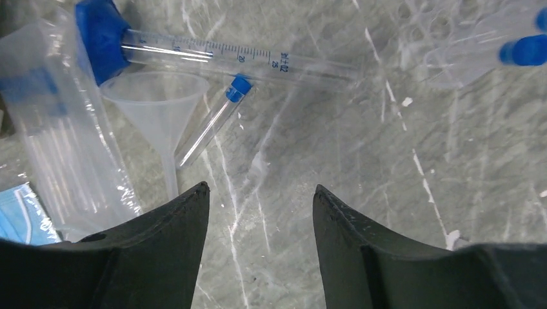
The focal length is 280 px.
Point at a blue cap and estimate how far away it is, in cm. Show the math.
Pixel: (103, 26)
Edge pixels: (84, 44), (124, 31)
Span in the image = sqrt((124 - 84)**2 + (44 - 31)**2) = 42 px
Actual span ~ 2.5 cm
Distance = focal length * actual span / span in the image = 280 * 2.5 / 42 = 16.7 cm
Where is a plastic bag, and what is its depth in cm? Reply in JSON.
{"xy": [48, 88], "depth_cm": 19.7}
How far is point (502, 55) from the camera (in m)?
0.128
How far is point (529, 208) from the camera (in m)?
0.229
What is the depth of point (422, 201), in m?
0.227
